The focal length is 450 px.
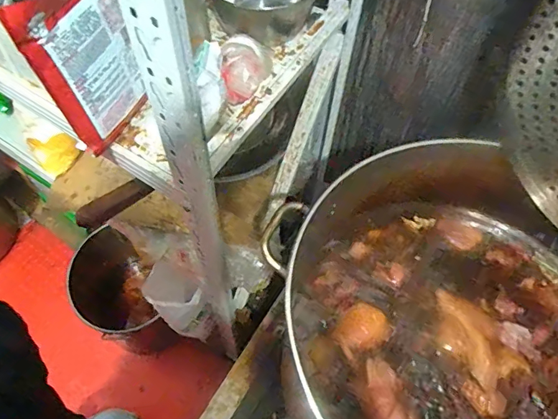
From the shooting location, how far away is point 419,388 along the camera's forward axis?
69.8 centimetres

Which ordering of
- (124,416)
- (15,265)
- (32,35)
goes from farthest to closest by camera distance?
1. (15,265)
2. (124,416)
3. (32,35)

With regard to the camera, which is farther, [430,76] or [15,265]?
[15,265]

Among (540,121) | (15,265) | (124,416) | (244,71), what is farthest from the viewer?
(15,265)

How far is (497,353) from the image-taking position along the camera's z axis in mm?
708

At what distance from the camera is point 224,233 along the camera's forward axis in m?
0.839

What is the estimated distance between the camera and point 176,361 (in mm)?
1428

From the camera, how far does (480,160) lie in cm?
81.4

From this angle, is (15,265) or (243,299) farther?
(15,265)

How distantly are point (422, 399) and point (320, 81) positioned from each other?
50.8 centimetres

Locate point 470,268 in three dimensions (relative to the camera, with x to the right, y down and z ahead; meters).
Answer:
(0.315, 0.095, 0.802)

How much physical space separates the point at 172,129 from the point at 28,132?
643mm

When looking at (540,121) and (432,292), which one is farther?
(432,292)

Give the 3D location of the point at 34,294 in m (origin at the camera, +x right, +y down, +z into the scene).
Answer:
(-0.910, 0.315, 1.587)

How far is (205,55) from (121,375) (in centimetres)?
121.1

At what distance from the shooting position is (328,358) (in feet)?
2.359

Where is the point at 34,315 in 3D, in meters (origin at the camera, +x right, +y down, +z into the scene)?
(-0.908, 0.392, 1.589)

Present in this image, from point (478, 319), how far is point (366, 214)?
0.230m

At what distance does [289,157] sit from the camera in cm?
84.7

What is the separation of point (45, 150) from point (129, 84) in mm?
496

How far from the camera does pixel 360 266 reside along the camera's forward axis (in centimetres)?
79.3

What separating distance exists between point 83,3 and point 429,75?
1.787 ft

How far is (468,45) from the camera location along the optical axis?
2.215 feet
